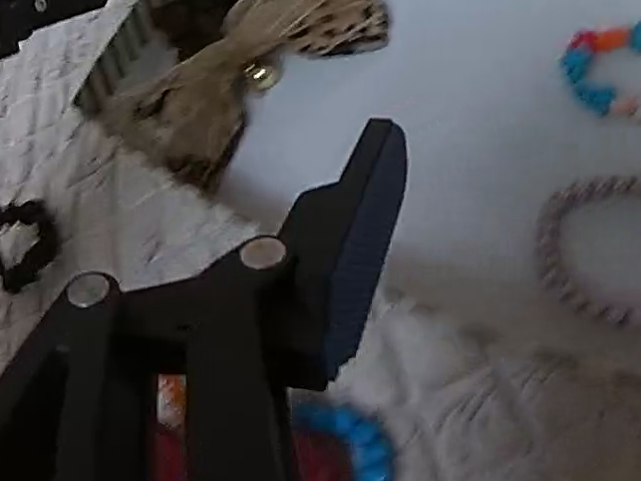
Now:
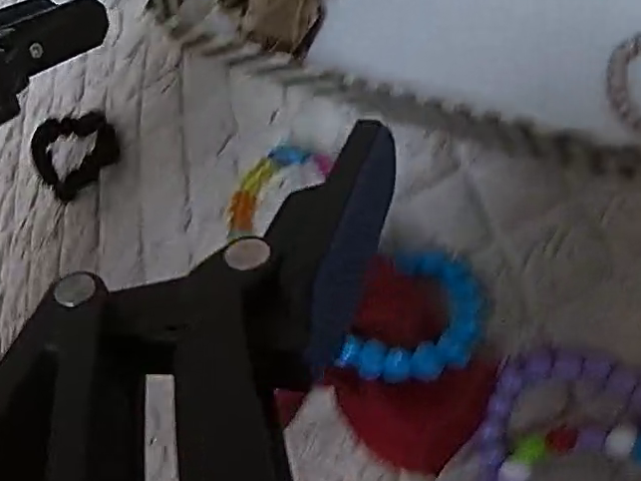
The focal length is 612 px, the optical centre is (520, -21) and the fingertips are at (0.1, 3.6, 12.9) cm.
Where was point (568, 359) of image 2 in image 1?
out of view
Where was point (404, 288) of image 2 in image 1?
[316, 447]
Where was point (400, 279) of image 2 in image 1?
[313, 437]
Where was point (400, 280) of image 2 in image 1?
[313, 438]
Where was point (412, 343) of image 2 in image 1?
out of view
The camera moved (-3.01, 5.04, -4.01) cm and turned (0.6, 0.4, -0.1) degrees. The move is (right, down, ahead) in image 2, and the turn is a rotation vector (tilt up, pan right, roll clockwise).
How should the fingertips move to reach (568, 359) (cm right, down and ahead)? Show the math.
Same point in image 1: out of view, so can't triangulate
Depth ~ 16.5 cm
Right of the camera ~ 1.5 cm
Down from the camera ~ 11.9 cm
From the fingertips = (right, down, depth) - fingertips = (1.5, 11.9, 16.5) - (0.1, 3.6, 12.9) = (1.4, 8.3, 3.6) cm
If I closed now, would that point be between the fingertips? no
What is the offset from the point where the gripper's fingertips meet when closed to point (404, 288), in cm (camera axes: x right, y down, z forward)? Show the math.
Same point in image 1: (316, 447)
Lens distortion: too large to triangulate
Depth ~ 17.8 cm
Right of the camera ~ -3.8 cm
Down from the camera ~ 10.0 cm
From the fingertips = (right, down, depth) - fingertips = (-3.8, 10.0, 17.8) - (0.1, 3.6, 12.9) = (-3.9, 6.4, 4.9) cm
If I closed now, would that point be between the fingertips? no
